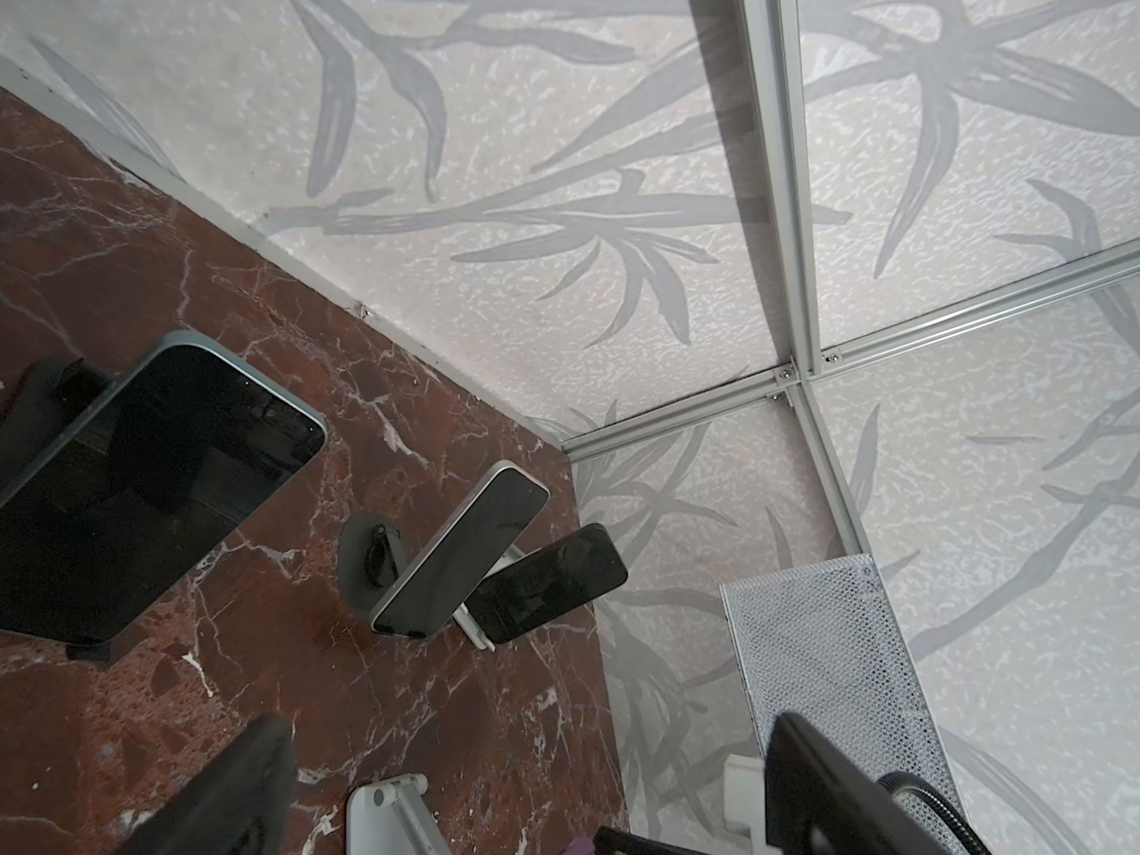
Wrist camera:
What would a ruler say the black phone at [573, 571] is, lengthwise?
14.5 cm

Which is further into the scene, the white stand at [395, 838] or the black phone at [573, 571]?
The black phone

